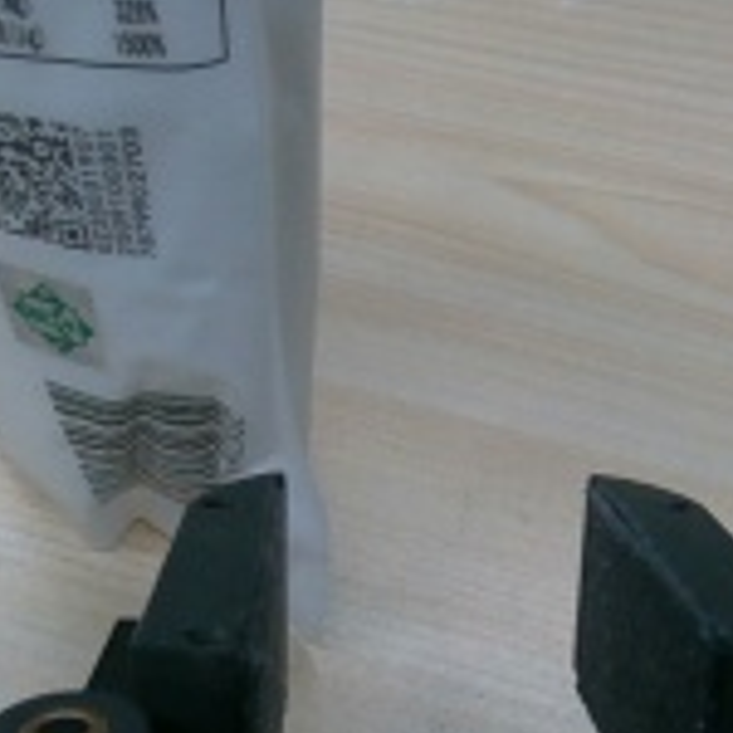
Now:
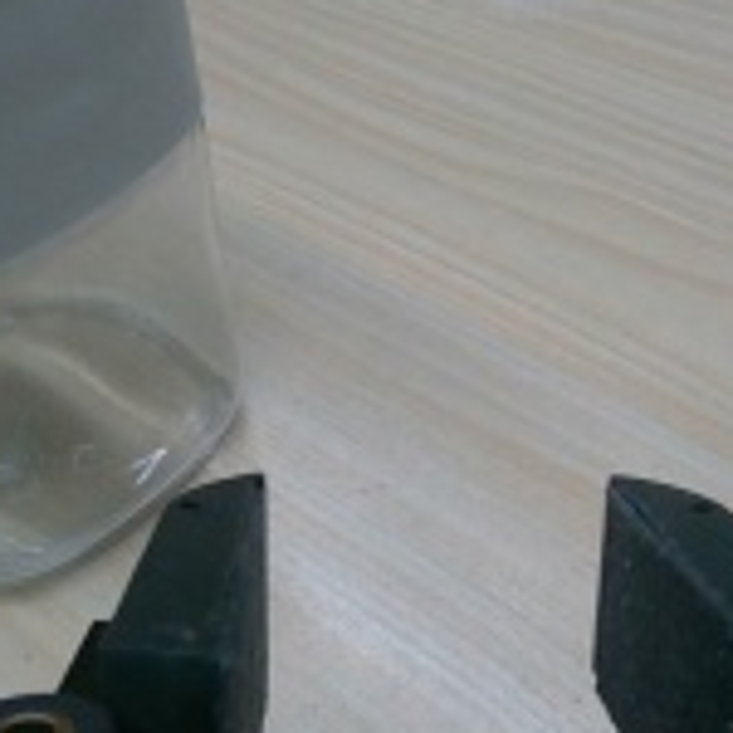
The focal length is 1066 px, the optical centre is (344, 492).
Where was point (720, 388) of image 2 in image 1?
out of view
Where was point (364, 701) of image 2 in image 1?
out of view
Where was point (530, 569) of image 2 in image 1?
out of view
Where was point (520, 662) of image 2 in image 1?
out of view
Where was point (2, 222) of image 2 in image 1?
out of view
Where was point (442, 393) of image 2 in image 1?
out of view
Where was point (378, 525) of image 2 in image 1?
out of view
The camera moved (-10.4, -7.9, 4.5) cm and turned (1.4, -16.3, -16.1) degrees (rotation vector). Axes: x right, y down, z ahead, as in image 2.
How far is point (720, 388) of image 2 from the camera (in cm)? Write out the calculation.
Match in image 1: out of view, so can't triangulate
Depth: about 21.5 cm
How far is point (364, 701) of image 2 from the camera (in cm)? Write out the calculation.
Match in image 1: out of view, so can't triangulate
Depth: about 17.4 cm
